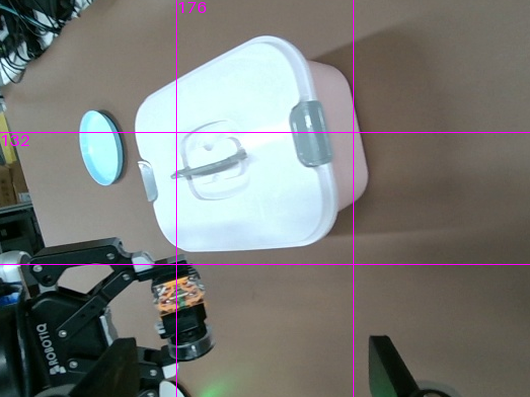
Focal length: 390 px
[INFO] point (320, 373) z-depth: 677 mm
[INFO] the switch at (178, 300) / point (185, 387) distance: 831 mm
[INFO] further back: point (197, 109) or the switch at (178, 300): point (197, 109)
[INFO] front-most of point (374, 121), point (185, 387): point (374, 121)
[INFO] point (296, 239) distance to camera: 445 mm
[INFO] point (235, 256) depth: 759 mm
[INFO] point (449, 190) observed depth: 469 mm
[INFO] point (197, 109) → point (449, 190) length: 330 mm
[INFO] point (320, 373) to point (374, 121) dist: 441 mm
